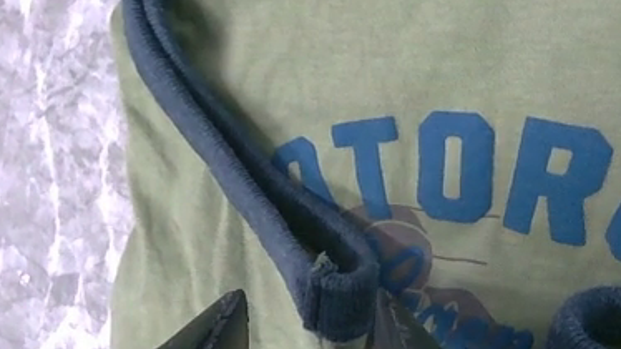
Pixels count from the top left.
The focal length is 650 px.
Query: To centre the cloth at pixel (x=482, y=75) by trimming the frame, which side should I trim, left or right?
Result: Left.
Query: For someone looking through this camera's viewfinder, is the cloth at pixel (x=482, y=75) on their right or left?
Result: Right.
